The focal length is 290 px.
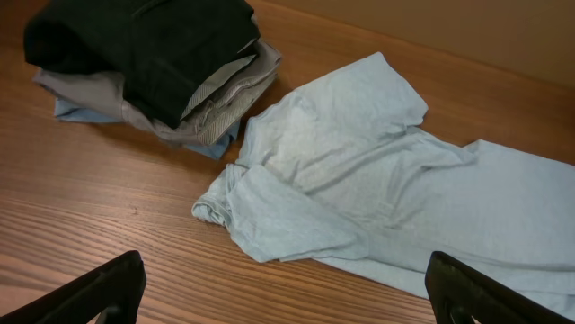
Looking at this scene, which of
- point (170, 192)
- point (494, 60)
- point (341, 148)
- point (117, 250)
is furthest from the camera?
point (494, 60)

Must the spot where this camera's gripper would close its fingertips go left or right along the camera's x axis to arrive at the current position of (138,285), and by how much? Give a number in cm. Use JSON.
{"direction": "left", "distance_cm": 4.7}

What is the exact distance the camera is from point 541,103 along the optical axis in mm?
614

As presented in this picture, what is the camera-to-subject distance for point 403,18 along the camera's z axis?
0.582 m

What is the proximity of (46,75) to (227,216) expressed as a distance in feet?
0.962

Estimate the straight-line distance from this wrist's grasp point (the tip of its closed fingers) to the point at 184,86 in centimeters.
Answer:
28.1

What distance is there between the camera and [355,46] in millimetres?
587

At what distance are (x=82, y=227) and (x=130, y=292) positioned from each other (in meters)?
0.346

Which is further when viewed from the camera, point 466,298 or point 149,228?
point 149,228

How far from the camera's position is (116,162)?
0.402 meters

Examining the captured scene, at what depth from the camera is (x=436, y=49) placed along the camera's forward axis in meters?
0.626

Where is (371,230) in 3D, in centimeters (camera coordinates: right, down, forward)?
(12.1, 9.8, 42.1)

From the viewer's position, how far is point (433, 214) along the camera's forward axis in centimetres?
45.4

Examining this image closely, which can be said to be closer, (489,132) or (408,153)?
(408,153)

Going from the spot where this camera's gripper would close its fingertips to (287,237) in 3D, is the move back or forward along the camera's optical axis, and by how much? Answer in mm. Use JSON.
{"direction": "forward", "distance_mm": 288}

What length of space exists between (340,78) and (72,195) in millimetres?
458

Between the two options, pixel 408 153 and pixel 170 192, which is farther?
pixel 408 153

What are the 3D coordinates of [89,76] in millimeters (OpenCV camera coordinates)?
(-255, -112, 371)

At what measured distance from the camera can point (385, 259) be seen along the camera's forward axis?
1.329 ft

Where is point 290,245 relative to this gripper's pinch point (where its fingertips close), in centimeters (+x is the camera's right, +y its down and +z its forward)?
(0.4, 7.3, 28.5)

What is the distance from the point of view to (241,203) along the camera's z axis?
1.256ft

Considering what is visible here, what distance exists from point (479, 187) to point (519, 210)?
7.6cm

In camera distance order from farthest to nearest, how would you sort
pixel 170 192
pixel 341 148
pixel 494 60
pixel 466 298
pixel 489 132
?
pixel 494 60 > pixel 489 132 > pixel 341 148 > pixel 170 192 > pixel 466 298

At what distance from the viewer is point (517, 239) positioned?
1.514 ft

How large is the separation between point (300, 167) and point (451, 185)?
25.7cm

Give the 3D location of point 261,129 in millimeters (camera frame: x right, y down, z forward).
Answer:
(-40, -52, 453)

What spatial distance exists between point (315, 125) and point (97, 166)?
327 millimetres
